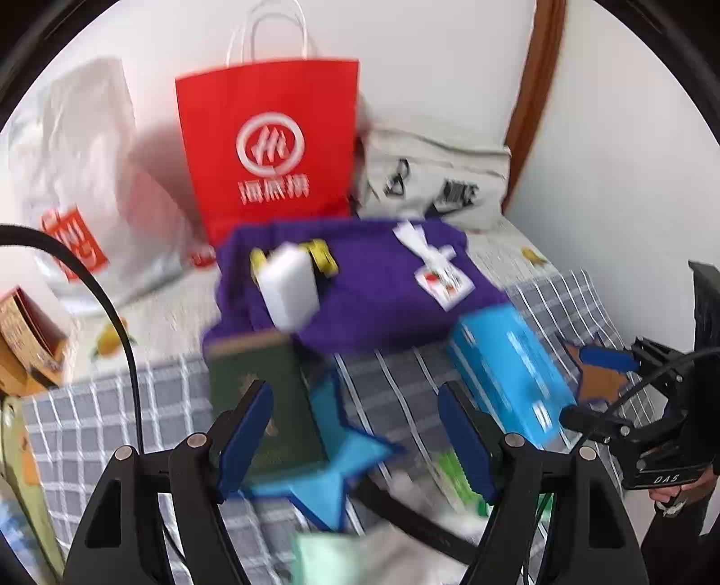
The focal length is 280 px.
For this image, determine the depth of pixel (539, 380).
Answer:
22.7 cm
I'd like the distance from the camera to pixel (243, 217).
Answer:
36.4 cm
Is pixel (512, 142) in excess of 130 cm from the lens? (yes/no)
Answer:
no
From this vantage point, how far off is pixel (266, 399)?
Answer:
10.3 cm
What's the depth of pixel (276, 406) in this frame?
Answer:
19.2 cm
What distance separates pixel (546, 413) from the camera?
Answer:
20.5 cm
